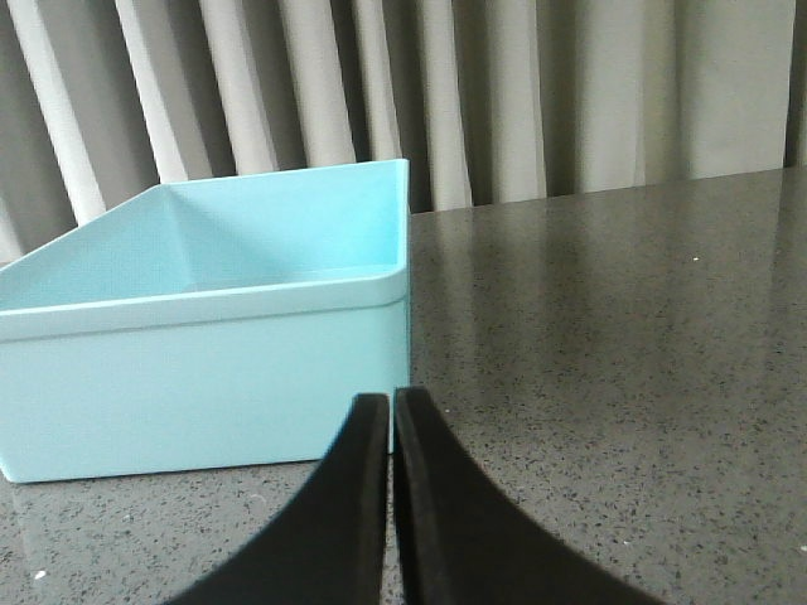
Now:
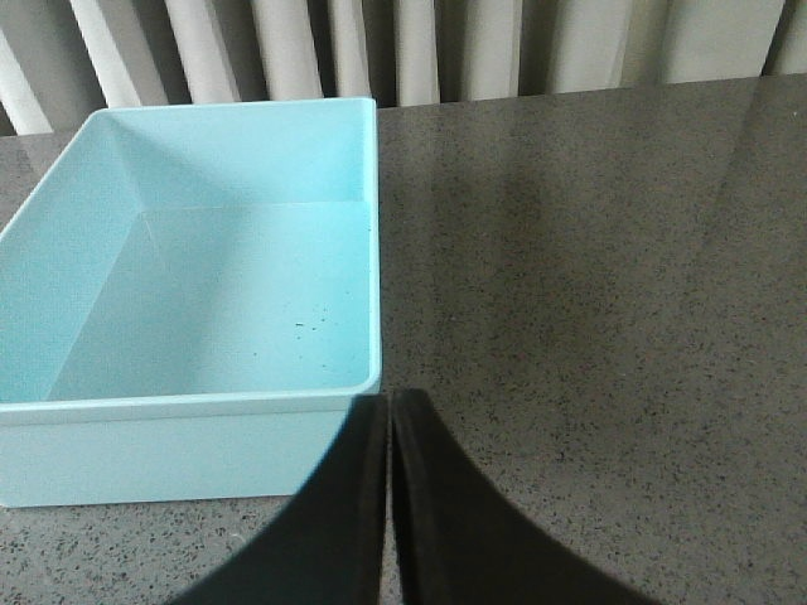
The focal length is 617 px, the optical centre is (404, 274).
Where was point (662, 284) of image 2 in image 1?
[712, 295]
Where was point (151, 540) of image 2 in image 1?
[163, 503]
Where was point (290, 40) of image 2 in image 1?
[335, 154]
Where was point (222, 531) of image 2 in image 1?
[240, 493]
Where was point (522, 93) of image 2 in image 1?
[551, 195]
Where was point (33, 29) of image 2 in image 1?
[115, 153]
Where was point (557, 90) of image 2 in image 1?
[584, 190]
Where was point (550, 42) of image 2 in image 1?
[571, 144]
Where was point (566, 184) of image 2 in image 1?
[601, 242]
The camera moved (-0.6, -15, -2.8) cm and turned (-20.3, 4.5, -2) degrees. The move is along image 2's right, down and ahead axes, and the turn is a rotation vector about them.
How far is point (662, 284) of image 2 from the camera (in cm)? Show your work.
Same point in image 1: (712, 295)
Lens distortion: small
With the camera's turn undone = (712, 295) rotated by (20.3, -4.5, 2) degrees = (669, 83)
Parallax in y = 83 − 284 = -201 px
Pixels from centre = 83 − 274 = -191 px
Depth = (focal length × move down − pixels from centre × move ahead) ÷ parallax = (617 × (-15) − (-191) × (-2.8)) ÷ (-201) = (-9255 − 534.8) ÷ (-201) = -9789.8 ÷ (-201) = 48.7 cm
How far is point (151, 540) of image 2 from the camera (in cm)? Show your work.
Same point in image 1: (163, 503)
Lens distortion: small
With the camera's turn undone = (163, 503) rotated by (20.3, -4.5, 2) degrees = (118, 269)
Parallax in y = 269 − 540 = -271 px
Pixels from centre = 269 − 274 = -5 px
Depth = (focal length × move down − pixels from centre × move ahead) ÷ parallax = (617 × (-15) − (-5) × (-2.8)) ÷ (-271) = (-9255 − 14) ÷ (-271) = -9269 ÷ (-271) = 34.2 cm
